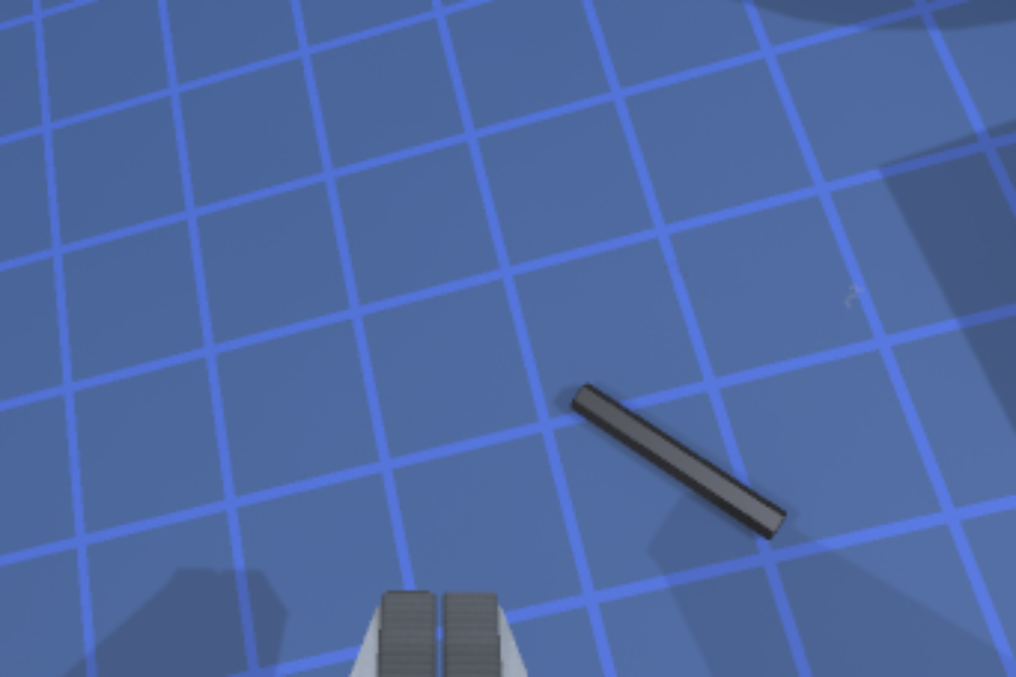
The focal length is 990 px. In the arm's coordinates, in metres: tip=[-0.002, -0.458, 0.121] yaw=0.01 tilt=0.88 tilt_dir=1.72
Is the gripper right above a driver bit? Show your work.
Driver bit: at (680, 460)
Where the gripper would land if lowered vertically: (491, 613)
Gap right in the picture ≈ 0.033 m
Gap up in the picture ≈ 0.025 m
Picture right, in the arm's axes = (cos(yaw), sin(yaw)) = (cos(0.01), sin(0.01)) = (1.000, 0.010)
Picture up, in the arm's axes = (-sin(yaw), cos(yaw)) = (-0.010, 1.000)
Move = gap right × picture right + gap up × picture up = 0.033 × (1.000, 0.010) + 0.025 × (-0.010, 1.000) = (0.033, 0.025) m
New position = tip + move = (-0.002, -0.458) + (0.033, 0.025) = (0.031, -0.433) m
Length of the move = √(0.033² + 0.025²) = 0.041 m
Lined up (within 0.02 m)? 0.041 ≥ 0.02, so no
